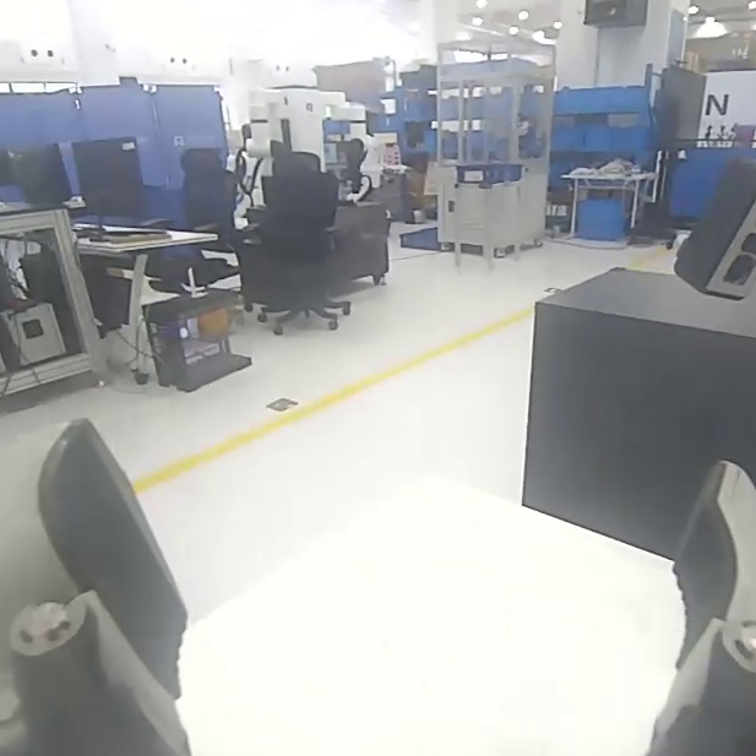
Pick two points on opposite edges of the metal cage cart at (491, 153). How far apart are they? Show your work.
Physical size ≈ 110.6 cm
Edge pixels: (436, 153), (548, 153)
Size in the image = 548 - 436 = 112 px
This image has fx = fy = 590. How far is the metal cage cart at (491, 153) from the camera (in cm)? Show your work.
Depth = focal length * physical size / size in the image = 590 * 110.6 / 112 = 582.6 cm
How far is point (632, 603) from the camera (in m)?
0.72
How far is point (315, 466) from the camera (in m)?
2.36
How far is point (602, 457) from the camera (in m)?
1.08
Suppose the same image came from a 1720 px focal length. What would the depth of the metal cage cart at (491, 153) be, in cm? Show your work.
Depth = focal length * physical size / size in the image = 1720 * 110.6 / 112 = 1698.5 cm
